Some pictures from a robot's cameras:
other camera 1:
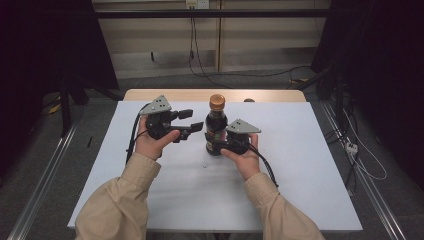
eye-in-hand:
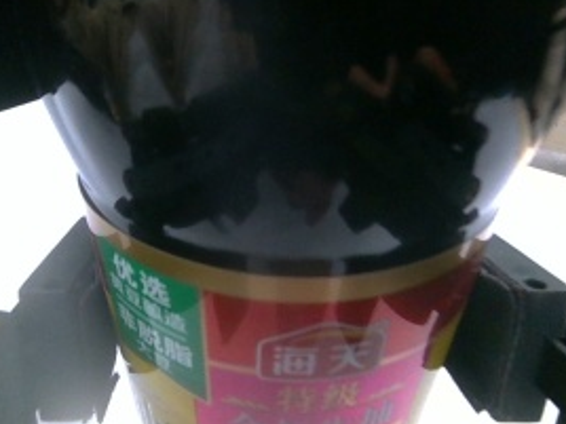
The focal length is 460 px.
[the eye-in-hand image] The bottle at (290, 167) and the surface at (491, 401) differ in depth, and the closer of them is the bottle at (290, 167).
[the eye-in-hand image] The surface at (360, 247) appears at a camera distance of 5.2 centimetres.
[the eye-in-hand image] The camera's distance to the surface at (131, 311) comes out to 6.4 centimetres.
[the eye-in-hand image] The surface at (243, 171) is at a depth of 4.6 centimetres.
